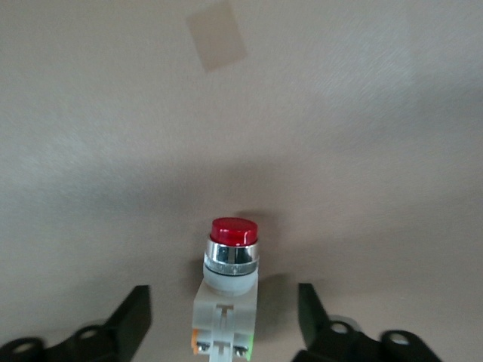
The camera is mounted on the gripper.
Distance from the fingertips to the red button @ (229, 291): 2.6 cm.
